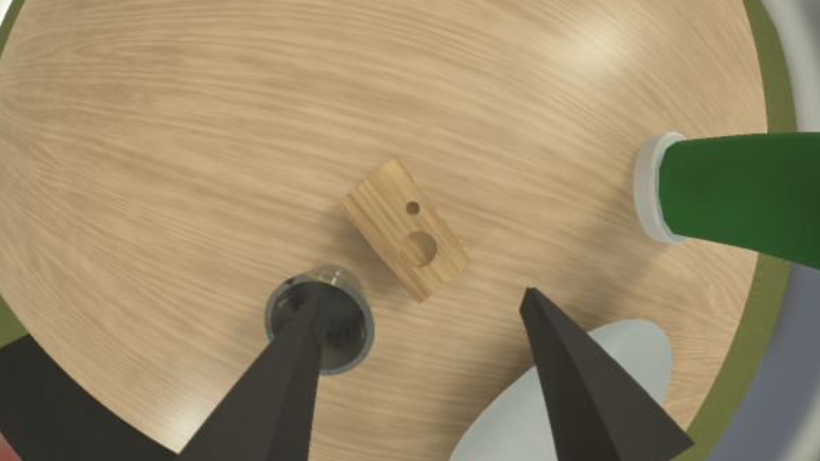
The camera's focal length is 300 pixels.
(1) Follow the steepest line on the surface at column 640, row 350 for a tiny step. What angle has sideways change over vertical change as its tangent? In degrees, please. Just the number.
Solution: 63
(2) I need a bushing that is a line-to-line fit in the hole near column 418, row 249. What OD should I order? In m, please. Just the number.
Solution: 0.019
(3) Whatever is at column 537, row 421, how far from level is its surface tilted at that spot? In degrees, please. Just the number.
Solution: 0
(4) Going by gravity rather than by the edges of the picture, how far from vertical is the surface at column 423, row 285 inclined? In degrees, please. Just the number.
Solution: 90
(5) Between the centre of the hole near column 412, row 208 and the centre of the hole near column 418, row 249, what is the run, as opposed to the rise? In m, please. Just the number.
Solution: 0.021
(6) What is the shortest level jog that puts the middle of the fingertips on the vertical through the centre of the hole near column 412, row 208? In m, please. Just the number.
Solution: 0.037
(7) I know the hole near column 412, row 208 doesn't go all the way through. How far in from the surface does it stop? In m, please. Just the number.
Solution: 0.005
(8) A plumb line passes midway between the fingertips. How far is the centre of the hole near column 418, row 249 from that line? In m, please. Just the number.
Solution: 0.016
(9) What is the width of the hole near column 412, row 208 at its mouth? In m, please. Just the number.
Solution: 0.007
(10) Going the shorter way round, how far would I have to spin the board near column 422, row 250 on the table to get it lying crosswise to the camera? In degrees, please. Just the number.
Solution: 52
